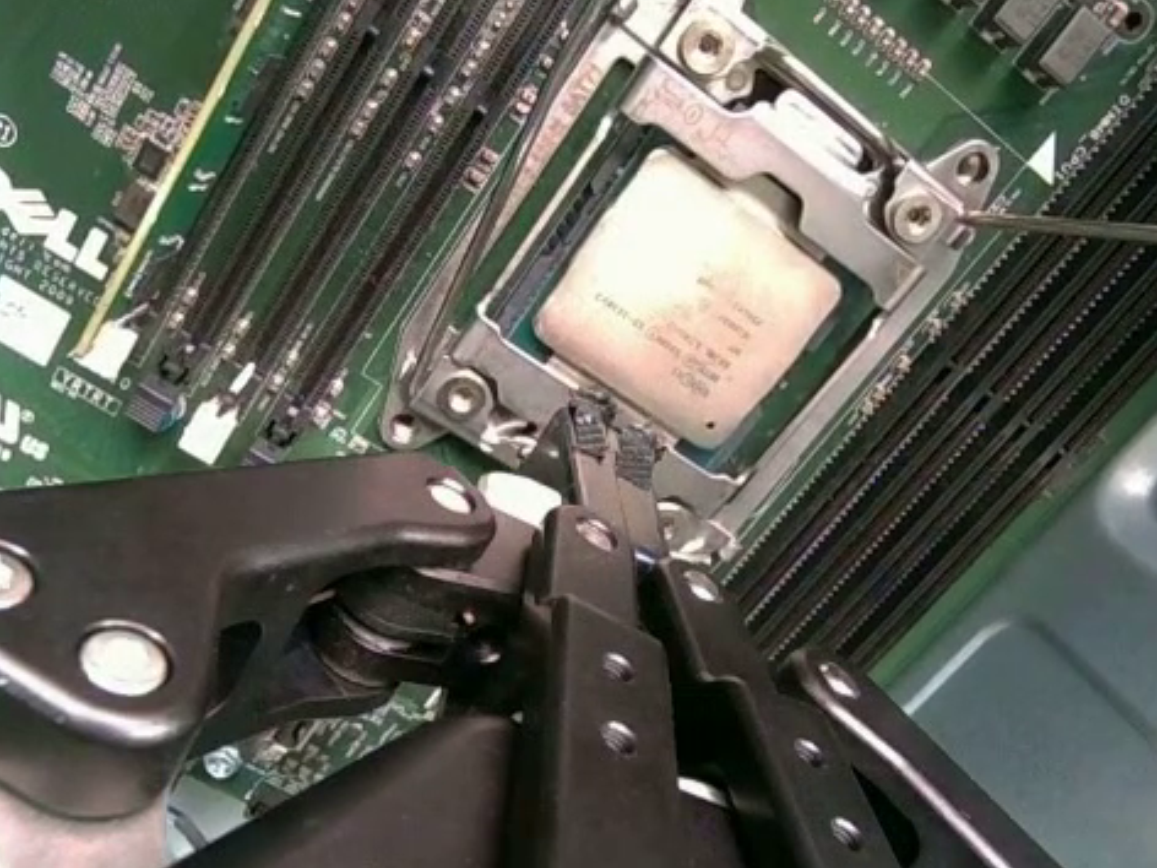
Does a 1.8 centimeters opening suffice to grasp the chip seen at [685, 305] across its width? No
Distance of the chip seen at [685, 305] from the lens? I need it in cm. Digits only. 16.7
